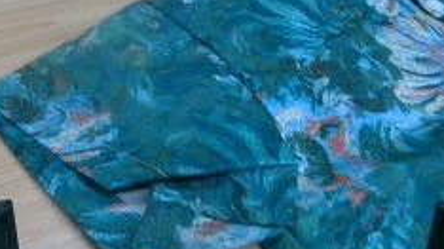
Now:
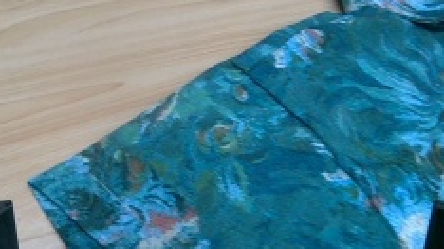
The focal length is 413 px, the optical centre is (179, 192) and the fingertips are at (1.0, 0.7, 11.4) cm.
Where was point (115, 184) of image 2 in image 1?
[42, 92]
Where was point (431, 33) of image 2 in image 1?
out of view
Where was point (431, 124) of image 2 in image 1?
[317, 43]
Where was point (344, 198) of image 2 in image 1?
[230, 92]
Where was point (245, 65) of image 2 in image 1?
[157, 2]
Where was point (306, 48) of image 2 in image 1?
out of view
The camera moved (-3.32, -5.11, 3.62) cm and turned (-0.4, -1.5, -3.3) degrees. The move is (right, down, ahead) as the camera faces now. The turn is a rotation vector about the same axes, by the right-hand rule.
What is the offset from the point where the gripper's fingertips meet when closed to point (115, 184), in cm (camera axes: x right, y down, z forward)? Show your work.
In image 1: (42, 92)
Lens distortion: small
With the camera's turn undone = (42, 92) rotated by (0.4, 1.5, 3.3) degrees = (60, 82)
Shift in y = 82 − 184 = -102 px
Pixels from centre = 82 − 192 = -110 px
Depth = (focal length × move down − pixels from centre × move ahead) ÷ shift = (413 × (-5.11) − (-110) × 3.62) ÷ (-102) = (-2110.43 − (-398.2)) ÷ (-102) = -1712.23 ÷ (-102) = 16.8 cm
Right of the camera = (x − centre x) × depth ÷ focal length = (115 − 179) × 16.8 ÷ 413 = -2.6 cm
Down from the camera = (y − centre y) × depth ÷ focal length = (184 − 192) × 16.8 ÷ 413 = -0.3 cm
Offset = (right, down, depth) − fingertips = (-2.6, -0.3, 16.8) − (1.0, 0.7, 11.4) = (-3.6, -1.0, 5.4) cm
Between the fingers? no
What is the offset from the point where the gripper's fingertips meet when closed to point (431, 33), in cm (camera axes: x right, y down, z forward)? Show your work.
In image 1: out of view, so can't triangulate
Depth ≈ 24.1 cm
Right of the camera ≈ 14.9 cm
Down from the camera ≈ -9.4 cm
Offset = (right, down, depth) − fingertips = (14.9, -9.4, 24.1) − (1.0, 0.7, 11.4) = (13.9, -10.1, 12.7) cm
Between the fingers? no
